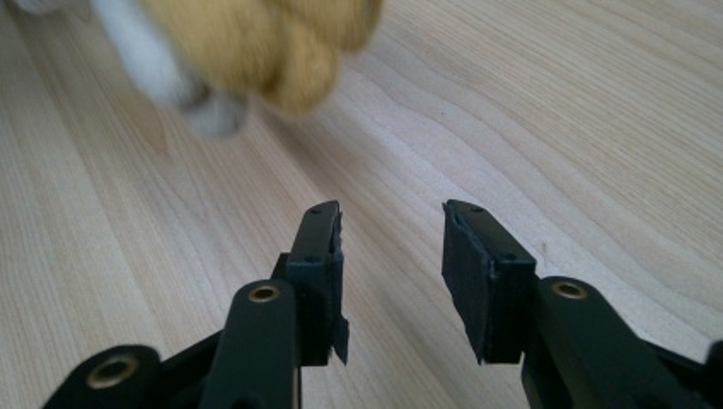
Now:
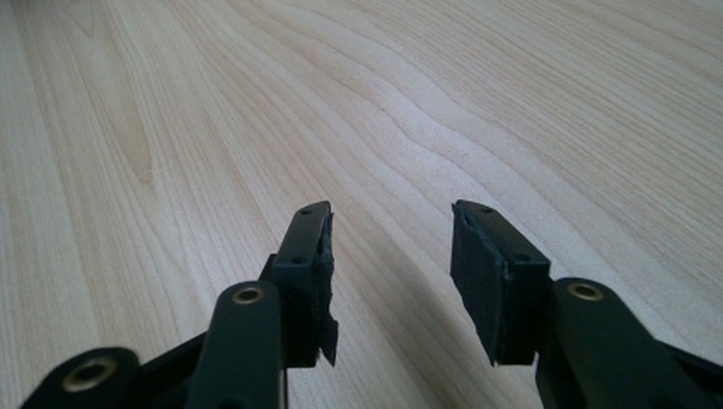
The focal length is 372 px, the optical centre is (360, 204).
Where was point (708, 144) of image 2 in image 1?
[636, 94]
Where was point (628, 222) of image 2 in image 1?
[576, 158]
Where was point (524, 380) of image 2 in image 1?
hidden
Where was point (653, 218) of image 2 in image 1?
[596, 154]
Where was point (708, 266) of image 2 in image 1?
[635, 187]
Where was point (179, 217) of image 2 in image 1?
[197, 177]
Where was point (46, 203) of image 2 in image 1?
[68, 174]
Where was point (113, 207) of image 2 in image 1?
[133, 173]
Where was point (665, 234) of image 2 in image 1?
[605, 165]
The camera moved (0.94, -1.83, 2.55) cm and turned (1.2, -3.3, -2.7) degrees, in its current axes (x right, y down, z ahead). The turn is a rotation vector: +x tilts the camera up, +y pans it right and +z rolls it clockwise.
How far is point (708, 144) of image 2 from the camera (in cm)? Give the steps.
Same point in image 1: (636, 94)
Lens distortion: small
Without the rotation = (636, 94) rotated by (-1.2, 3.3, 2.7) degrees = (674, 112)
Shift in x = 674 − 708 = -34 px
Pixels from centre = 674 − 360 = 314 px
Depth = (focal length × move right − pixels from centre × move ahead) / shift = (372 × 0.94 − 314 × 2.55) / (-34) = (349.68 − 800.7) / (-34) = -451.02 / (-34) = 13.3 cm
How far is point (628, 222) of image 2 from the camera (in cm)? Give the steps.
Same point in image 1: (576, 158)
Lens distortion: small
Without the rotation = (576, 158) rotated by (-1.2, 3.3, 2.7) degrees = (607, 175)
Shift in y = 175 − 222 = -47 px
Pixels from centre = 175 − 204 = -29 px
Depth = (focal length × move down − pixels from centre × move ahead) / shift = (372 × (-1.83) − (-29) × 2.55) / (-47) = (-680.76 − (-73.95)) / (-47) = -606.81 / (-47) = 12.9 cm
